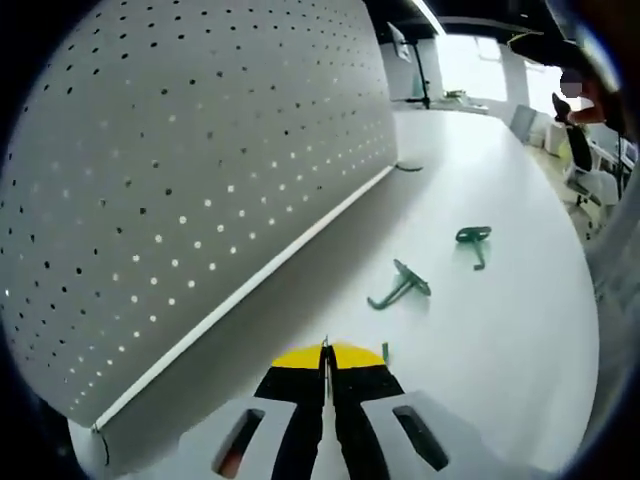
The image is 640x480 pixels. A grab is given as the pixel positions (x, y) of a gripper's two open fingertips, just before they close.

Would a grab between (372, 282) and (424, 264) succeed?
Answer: Yes

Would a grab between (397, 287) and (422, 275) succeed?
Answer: Yes

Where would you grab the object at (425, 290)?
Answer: [[390, 285], [420, 273]]

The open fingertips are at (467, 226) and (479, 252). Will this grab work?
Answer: Yes

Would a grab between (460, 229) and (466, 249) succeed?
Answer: Yes

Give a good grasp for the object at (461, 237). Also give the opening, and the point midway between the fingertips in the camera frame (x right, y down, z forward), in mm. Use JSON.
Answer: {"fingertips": [[464, 226], [468, 253]], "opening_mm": 46, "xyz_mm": [153, -6, 190]}

